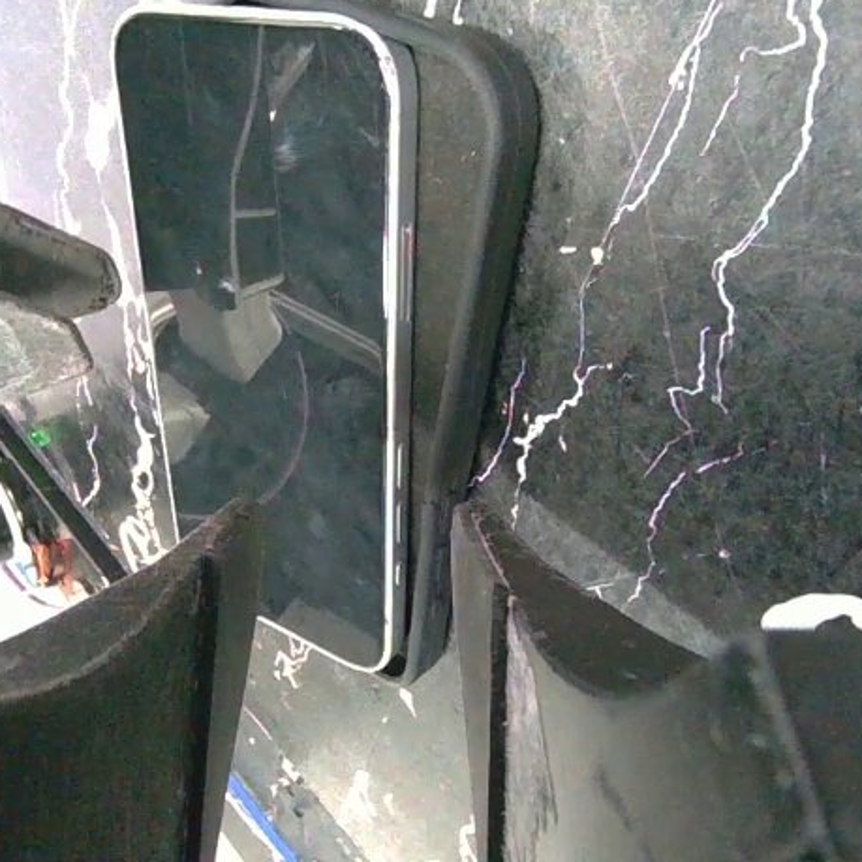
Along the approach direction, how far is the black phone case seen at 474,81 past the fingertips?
1.5 in
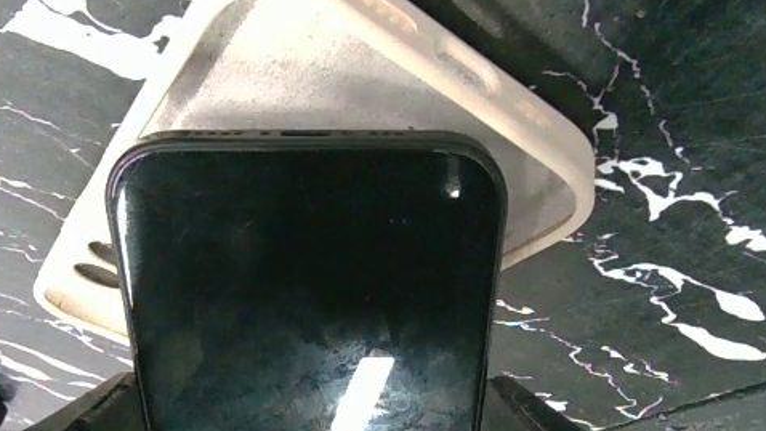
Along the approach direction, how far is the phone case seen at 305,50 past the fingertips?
0.9 in
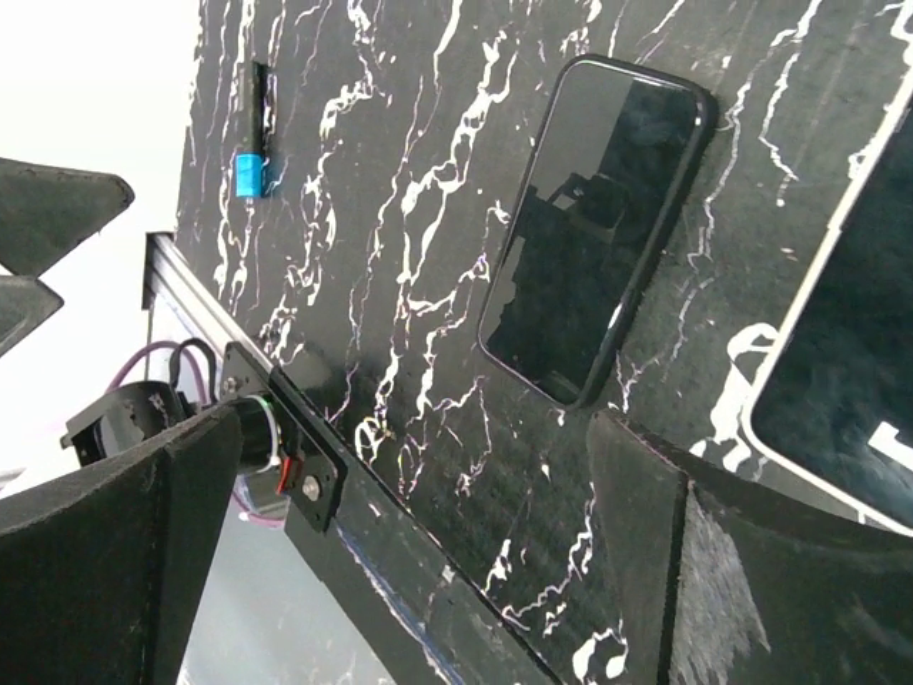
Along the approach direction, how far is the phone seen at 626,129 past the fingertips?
5.9 in
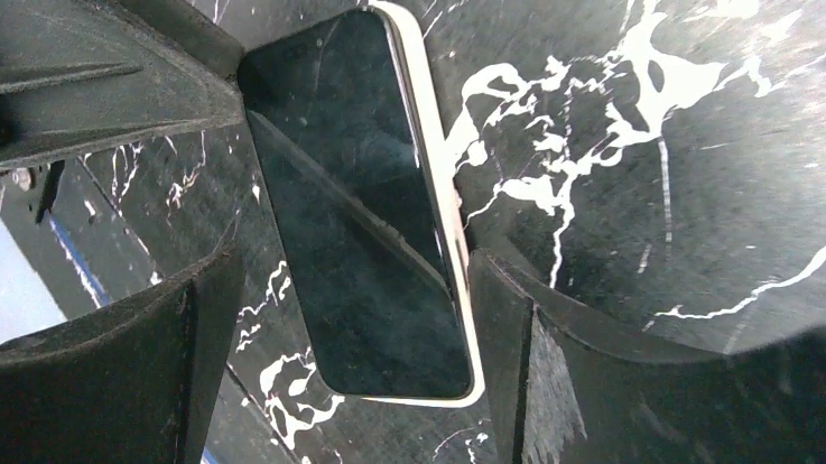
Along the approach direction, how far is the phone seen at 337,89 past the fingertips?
2.4 in
